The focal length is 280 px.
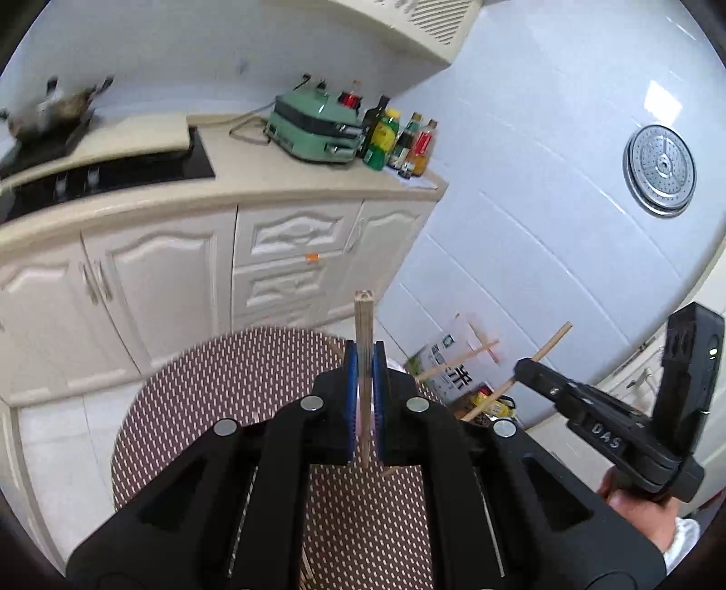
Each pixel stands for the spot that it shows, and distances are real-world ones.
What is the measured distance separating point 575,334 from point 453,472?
1.036 m

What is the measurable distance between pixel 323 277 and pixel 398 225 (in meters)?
0.356

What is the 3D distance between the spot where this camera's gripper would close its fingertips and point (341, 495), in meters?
0.309

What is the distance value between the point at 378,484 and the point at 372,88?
1442mm

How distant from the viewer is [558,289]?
810mm

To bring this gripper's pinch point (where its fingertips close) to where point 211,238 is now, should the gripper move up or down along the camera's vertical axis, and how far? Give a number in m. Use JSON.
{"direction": "up", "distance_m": 0.138}

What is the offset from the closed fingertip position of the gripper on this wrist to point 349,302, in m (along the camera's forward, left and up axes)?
(1.207, 0.070, -0.076)

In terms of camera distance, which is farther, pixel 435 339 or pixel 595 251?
pixel 435 339

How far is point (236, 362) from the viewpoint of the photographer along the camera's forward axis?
391mm

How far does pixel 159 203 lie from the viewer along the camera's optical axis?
18.13 inches

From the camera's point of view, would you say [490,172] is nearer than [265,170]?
No

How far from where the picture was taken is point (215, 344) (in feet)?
1.302

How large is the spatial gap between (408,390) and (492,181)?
1.037 m

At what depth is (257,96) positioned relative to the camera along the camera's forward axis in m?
0.879

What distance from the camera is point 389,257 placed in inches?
48.84

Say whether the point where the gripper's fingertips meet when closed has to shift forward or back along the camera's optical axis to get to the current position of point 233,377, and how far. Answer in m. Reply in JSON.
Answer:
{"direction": "forward", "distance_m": 0.239}

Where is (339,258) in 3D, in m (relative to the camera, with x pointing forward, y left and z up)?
(1.023, 0.090, 0.078)

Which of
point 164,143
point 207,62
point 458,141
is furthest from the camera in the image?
point 458,141

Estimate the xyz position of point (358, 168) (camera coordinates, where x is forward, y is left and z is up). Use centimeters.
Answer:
(93.4, 2.0, 39.0)

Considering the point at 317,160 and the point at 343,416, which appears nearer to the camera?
the point at 343,416

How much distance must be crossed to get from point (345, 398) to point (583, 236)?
97.6 centimetres

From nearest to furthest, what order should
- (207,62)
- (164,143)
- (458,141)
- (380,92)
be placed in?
(164,143) < (207,62) < (458,141) < (380,92)

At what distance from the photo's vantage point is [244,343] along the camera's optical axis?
421mm

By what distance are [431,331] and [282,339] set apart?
96.5cm

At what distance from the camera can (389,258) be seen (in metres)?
1.249

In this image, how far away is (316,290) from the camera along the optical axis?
1.093 metres

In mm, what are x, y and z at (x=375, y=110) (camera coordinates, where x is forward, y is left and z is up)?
(908, -43, 626)
